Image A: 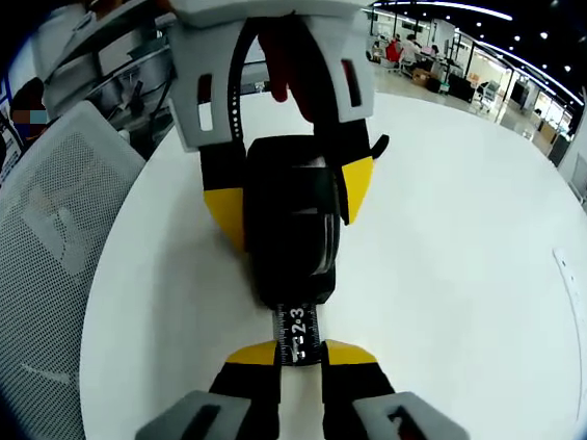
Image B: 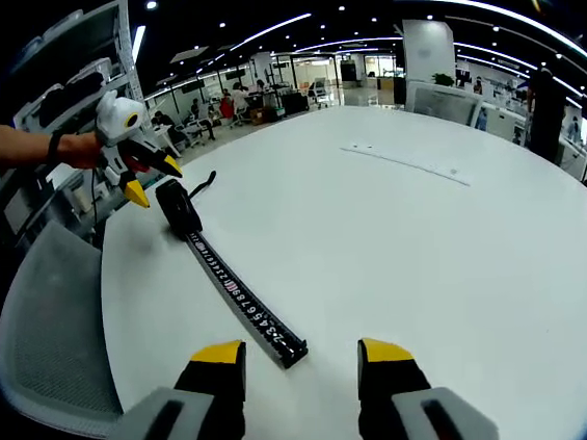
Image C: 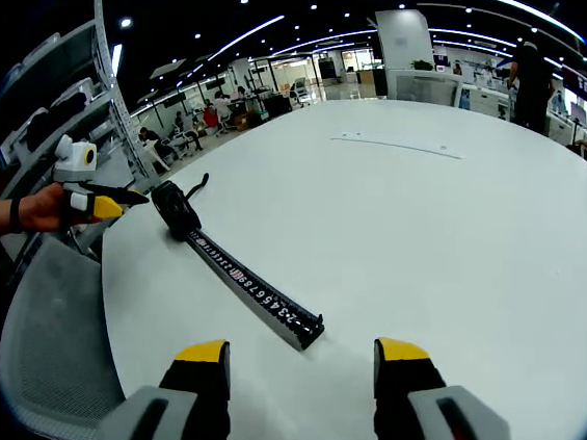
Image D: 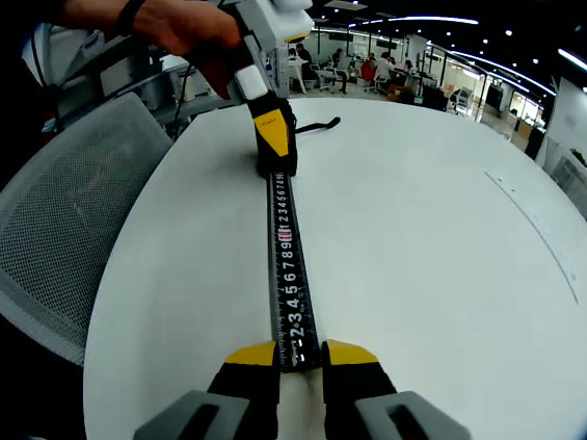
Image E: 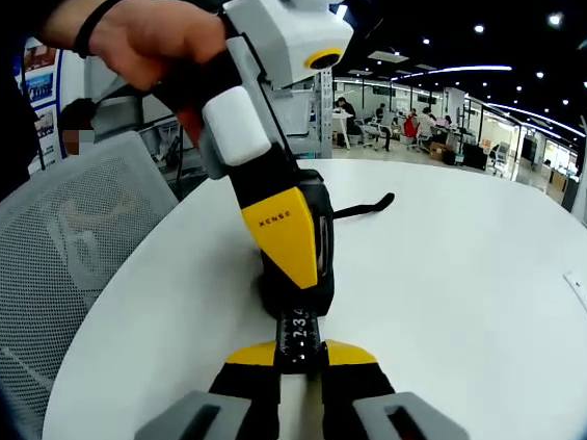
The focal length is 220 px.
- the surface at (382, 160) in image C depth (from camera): 0.35m
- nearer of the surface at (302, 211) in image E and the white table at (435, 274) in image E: the surface at (302, 211) in image E
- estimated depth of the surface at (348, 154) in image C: 0.40m
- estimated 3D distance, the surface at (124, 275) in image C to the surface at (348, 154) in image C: 0.46m
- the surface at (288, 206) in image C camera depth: 0.30m
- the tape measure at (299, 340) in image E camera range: 0.11m
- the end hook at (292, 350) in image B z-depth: 0.15m
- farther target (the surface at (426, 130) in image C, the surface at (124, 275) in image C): the surface at (426, 130) in image C
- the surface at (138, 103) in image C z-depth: 4.38m
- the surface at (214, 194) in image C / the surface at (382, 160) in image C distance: 0.31m
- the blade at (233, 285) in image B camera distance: 0.21m
